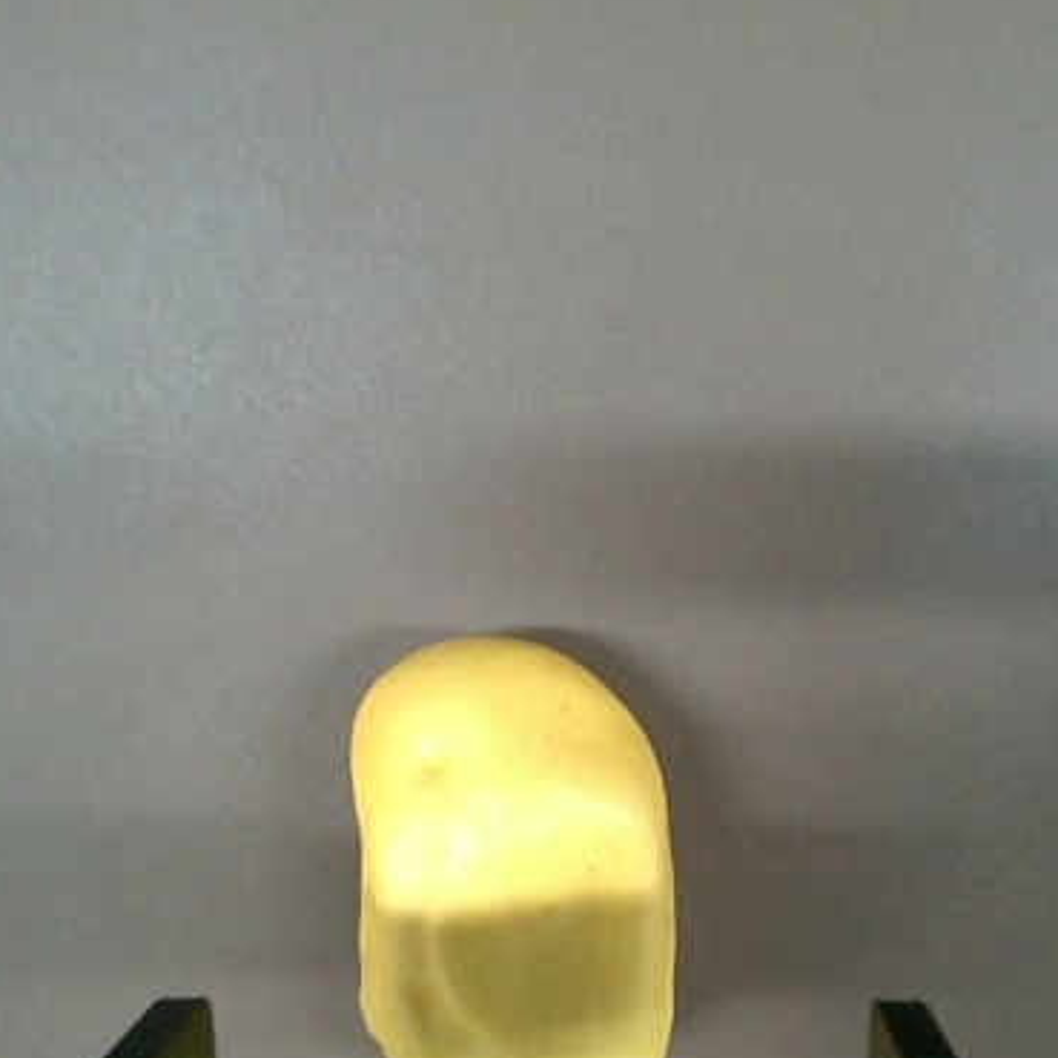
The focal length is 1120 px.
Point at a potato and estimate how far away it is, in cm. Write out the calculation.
Location: (511, 807)
Endpoints: (363, 899), (672, 885)
Size in the image = √((672 − 363)² + (899 − 885)²) = 309 px
Actual size ≈ 5.0 cm
Distance = focal length × actual size / size in the image = 1120 × 5.0 / 309 = 18.1 cm
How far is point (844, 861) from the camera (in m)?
0.22
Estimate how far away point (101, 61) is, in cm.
19.2
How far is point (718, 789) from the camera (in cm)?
21.7
